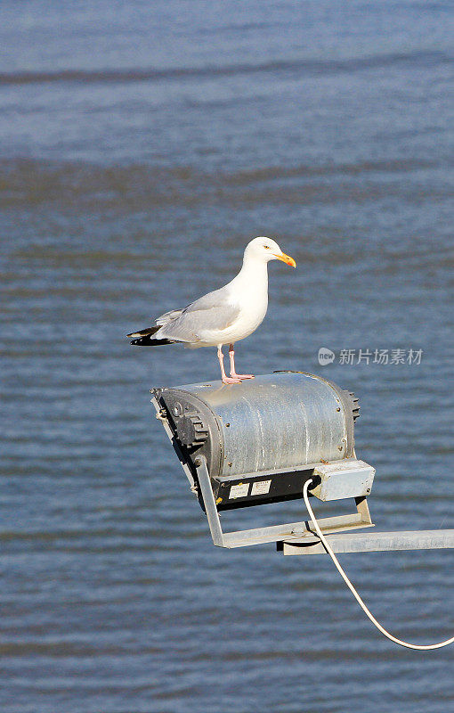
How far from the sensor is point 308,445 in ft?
47.8

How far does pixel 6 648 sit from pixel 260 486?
16.7 m

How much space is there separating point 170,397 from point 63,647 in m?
15.9

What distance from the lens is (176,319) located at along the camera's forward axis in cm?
1658

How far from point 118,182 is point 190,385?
3542 centimetres

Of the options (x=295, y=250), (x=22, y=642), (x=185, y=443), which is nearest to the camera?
(x=185, y=443)

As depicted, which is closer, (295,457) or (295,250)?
(295,457)

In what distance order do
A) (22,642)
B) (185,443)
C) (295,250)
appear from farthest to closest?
1. (295,250)
2. (22,642)
3. (185,443)

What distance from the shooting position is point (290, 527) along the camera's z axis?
1416 centimetres

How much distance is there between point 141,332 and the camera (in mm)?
16859

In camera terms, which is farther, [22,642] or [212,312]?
[22,642]

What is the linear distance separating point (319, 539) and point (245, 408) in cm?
106

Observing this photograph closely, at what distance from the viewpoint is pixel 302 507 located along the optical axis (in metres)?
31.0

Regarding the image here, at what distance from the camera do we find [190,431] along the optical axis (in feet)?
46.1

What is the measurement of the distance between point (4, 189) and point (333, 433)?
36.8 metres

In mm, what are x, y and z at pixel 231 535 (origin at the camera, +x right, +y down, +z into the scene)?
(22, 999, 13703)

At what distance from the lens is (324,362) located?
3487cm

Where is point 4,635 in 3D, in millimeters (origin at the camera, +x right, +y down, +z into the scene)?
(-2797, 3489, 30703)

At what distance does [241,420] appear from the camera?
14.2 m

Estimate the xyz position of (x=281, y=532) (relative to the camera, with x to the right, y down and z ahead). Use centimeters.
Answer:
(32, 101, 1409)

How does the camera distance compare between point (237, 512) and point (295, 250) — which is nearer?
point (237, 512)

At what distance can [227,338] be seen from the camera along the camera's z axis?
16.3m

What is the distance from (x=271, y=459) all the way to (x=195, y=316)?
2.08m
